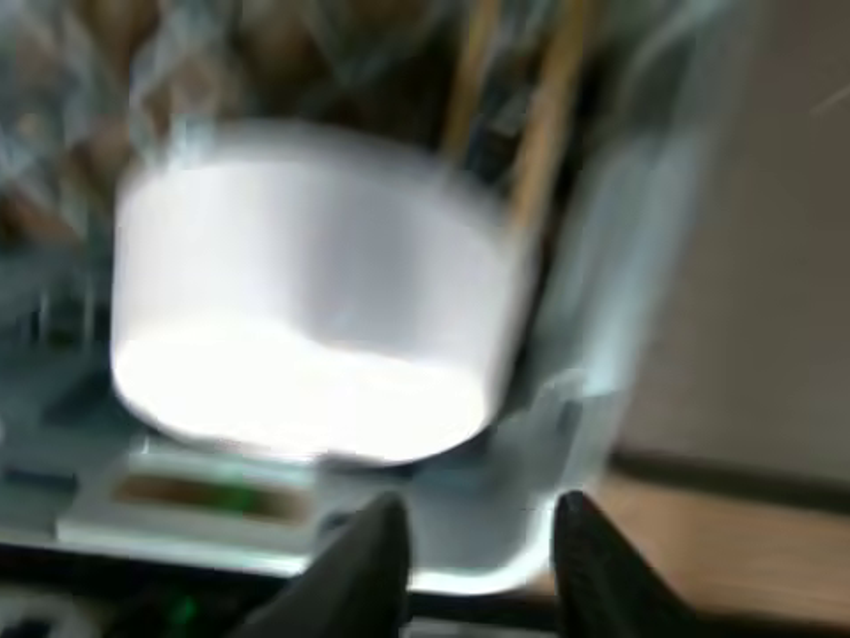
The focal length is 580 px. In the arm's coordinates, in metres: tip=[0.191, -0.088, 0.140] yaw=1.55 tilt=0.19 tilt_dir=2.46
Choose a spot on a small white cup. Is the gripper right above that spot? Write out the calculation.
Small white cup: at (310, 303)
Spot straight below the gripper: (448, 401)
Error right in the picture ≈ -0.029 m
Error up in the picture ≈ 0.027 m
Picture right, in the arm's axes = (cos(yaw), sin(yaw)) = (cos(1.55), sin(1.55)) = (0.021, 1.000)
Picture up, in the arm's axes = (-sin(yaw), cos(yaw)) = (-1.000, 0.021)
Move = error right × picture right + error up × picture up = -0.029 × (0.021, 1.000) + 0.027 × (-1.000, 0.021) = (-0.028, -0.028) m
Goal = tip + move = (0.191, -0.088) + (-0.028, -0.028) = (0.163, -0.116) m
Length of the move = √((-0.028)² + (-0.028)²) = 0.040 m
Lined up (within 0.02 m)? 0.040 ≥ 0.02, so no
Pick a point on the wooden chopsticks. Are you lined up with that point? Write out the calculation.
Wooden chopsticks: at (549, 116)
Spot straight below the gripper: (448, 401)
Error right in the picture ≈ 0.041 m
Error up in the picture ≈ 0.068 m
Picture right, in the arm's axes = (cos(yaw), sin(yaw)) = (cos(1.55), sin(1.55)) = (0.021, 1.000)
Picture up, in the arm's axes = (-sin(yaw), cos(yaw)) = (-1.000, 0.021)
Move = error right × picture right + error up × picture up = 0.041 × (0.021, 1.000) + 0.068 × (-1.000, 0.021) = (-0.067, 0.042) m
Goal = tip + move = (0.191, -0.088) + (-0.067, 0.042) = (0.124, -0.046) m
Length of the move = √((-0.067)² + 0.042²) = 0.079 m
Lined up (within 0.02 m)? 0.079 ≥ 0.02, so no
